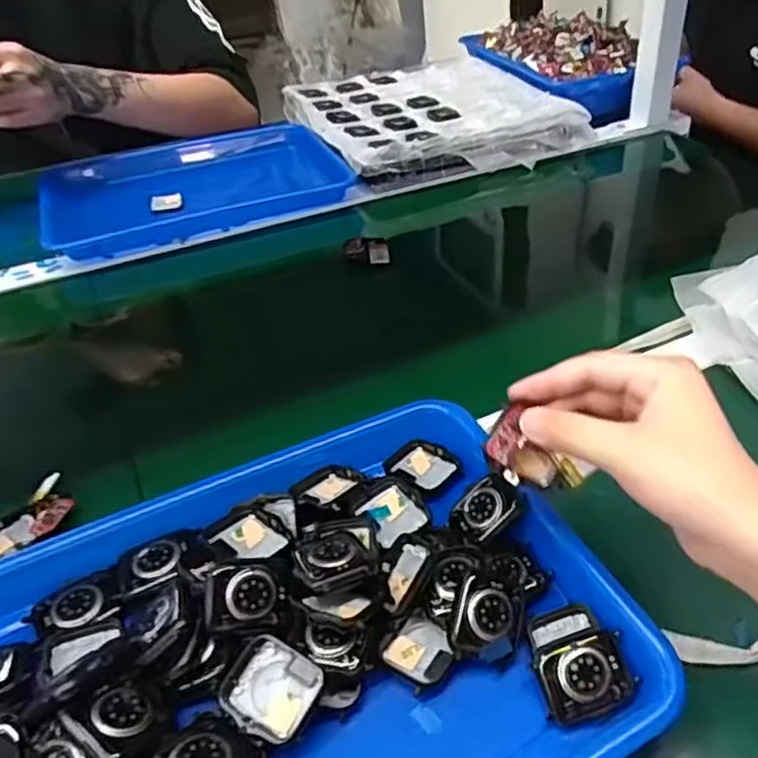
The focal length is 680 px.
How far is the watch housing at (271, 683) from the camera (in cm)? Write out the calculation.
Opposite edges: (299, 652), (246, 733)
True size ≈ 4.4 cm
Apparent size = √((299 − 246)² + (733 − 652)²) = 97 px
Distance = focal length × true size / apparent size = 680 × 4.4 / 97 = 30.8 cm
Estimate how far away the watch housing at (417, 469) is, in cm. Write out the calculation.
Opposite edges: (397, 451), (451, 479)
True size ≈ 3.8 cm
Apparent size = √((451 − 397)² + (479 − 451)²) = 61 px
Distance = focal length × true size / apparent size = 680 × 3.8 / 61 = 42.4 cm
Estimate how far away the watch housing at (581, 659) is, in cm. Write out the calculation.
Opposite edges: (562, 608), (599, 718)
True size ≈ 5.6 cm
Apparent size = √((599 − 562)² + (718 − 608)²) = 116 px
Distance = focal length × true size / apparent size = 680 × 5.6 / 116 = 32.8 cm
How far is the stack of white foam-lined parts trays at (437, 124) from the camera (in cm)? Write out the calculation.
Opposite edges: (323, 140), (582, 106)
True size ≈ 35.4 cm
Apparent size = √((582 − 323)² + (140 − 106)²) = 261 px
Distance = focal length × true size / apparent size = 680 × 35.4 / 261 = 92.2 cm
